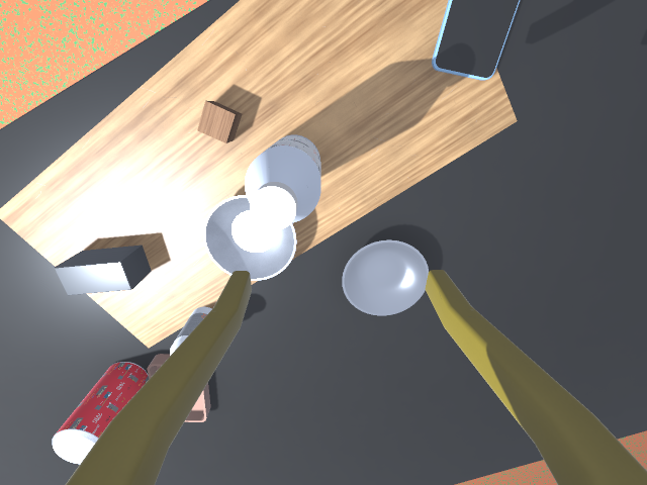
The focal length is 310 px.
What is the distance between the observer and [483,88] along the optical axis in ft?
1.142

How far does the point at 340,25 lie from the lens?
1.061 feet

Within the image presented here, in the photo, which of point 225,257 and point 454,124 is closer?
point 454,124

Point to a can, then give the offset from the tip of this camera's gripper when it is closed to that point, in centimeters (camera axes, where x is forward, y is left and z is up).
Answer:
(98, 410), offset (26.7, 31.0, -20.7)

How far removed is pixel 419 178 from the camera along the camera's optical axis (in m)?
0.387

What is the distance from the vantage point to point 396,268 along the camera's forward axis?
43.3 centimetres

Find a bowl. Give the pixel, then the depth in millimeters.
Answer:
(246, 240), 414 millimeters

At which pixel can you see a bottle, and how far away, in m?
(287,171), 0.224 m

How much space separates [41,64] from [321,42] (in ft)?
3.280

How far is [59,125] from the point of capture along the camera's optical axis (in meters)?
0.359

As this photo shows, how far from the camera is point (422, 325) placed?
0.478 metres

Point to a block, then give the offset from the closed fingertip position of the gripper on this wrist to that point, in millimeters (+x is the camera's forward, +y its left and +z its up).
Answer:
(219,121), offset (178, 117, 147)

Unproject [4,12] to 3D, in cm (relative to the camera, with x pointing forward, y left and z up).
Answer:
(82.4, 84.6, 61.0)

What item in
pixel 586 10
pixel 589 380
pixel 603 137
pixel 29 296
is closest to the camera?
pixel 586 10

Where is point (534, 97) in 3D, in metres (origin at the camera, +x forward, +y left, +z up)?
(0.353, -0.239, 0.165)

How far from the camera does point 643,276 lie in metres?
0.448

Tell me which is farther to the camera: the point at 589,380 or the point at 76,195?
the point at 589,380

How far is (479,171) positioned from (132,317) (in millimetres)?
526

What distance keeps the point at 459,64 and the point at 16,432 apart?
912 millimetres

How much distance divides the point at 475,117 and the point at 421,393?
442 mm

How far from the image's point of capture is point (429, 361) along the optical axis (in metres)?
0.507
